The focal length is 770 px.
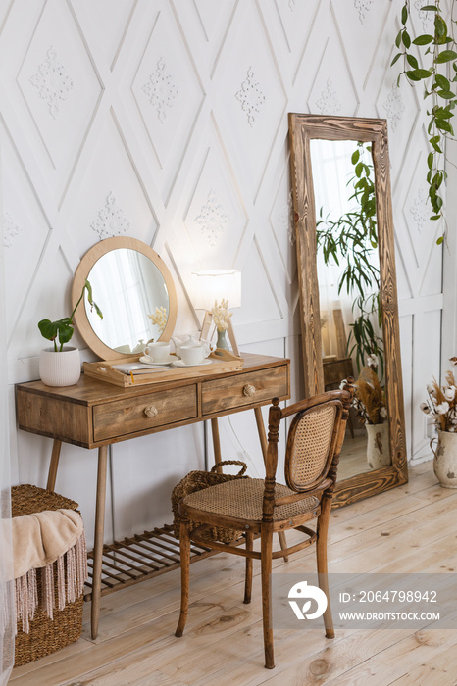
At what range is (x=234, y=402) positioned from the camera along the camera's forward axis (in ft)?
9.83

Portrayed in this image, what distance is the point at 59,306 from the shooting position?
2.87m

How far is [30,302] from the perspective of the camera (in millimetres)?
2783

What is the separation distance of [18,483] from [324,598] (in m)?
1.16

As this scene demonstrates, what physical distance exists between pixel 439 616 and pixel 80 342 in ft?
5.39

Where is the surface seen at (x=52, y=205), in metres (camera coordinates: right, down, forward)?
(-0.64, -0.50, 2.80)

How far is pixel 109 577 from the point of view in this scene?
2951 millimetres

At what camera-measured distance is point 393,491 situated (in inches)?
163

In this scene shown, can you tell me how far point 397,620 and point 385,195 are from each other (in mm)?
2243

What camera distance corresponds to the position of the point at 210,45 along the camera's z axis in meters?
3.25

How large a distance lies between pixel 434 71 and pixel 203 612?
3.06m

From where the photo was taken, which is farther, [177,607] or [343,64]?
[343,64]

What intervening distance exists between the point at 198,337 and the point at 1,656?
160 centimetres

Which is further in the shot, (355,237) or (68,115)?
(355,237)

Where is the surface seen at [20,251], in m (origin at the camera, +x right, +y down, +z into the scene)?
(-0.74, -0.32, 2.74)

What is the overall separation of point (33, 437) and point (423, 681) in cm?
154

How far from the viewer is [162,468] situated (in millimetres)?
3279

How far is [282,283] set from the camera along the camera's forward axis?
370 cm

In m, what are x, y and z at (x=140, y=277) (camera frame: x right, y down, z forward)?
(-0.35, -0.26, 3.07)

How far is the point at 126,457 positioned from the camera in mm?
3137
